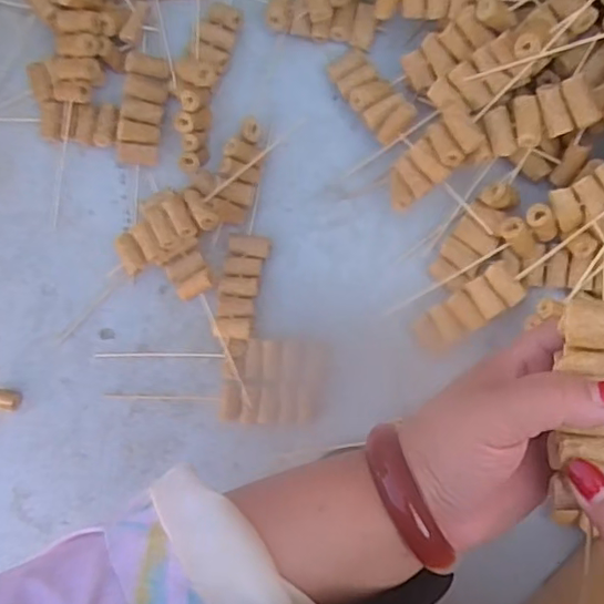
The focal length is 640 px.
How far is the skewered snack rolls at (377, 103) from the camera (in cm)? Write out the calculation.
Edge pixels: (337, 58), (404, 136)
Physical span ~ 9.5 cm
Span in the image = sqrt((404 - 337)**2 + (136 - 58)**2) = 103 px
Depth = focal length * physical span / span in the image = 640 * 9.5 / 103 = 59.0 cm
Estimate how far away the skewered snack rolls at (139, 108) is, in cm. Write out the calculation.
Edge pixels: (150, 55), (135, 166)
Physical span ~ 10.5 cm
Span in the image = sqrt((150 - 135)**2 + (166 - 55)**2) = 112 px
Depth = focal length * physical span / span in the image = 640 * 10.5 / 112 = 60.0 cm
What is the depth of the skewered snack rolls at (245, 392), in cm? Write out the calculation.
Edge pixels: (112, 394), (324, 392)
Physical span ~ 20.1 cm
Span in the image = sqrt((324 - 112)**2 + (394 - 392)**2) = 212 px
Depth = focal length * physical span / span in the image = 640 * 20.1 / 212 = 60.7 cm
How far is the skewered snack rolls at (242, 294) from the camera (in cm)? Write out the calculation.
Edge pixels: (250, 235), (228, 340)
Physical span ~ 10.1 cm
Span in the image = sqrt((250 - 228)**2 + (340 - 235)**2) = 107 px
Depth = focal length * physical span / span in the image = 640 * 10.1 / 107 = 60.4 cm
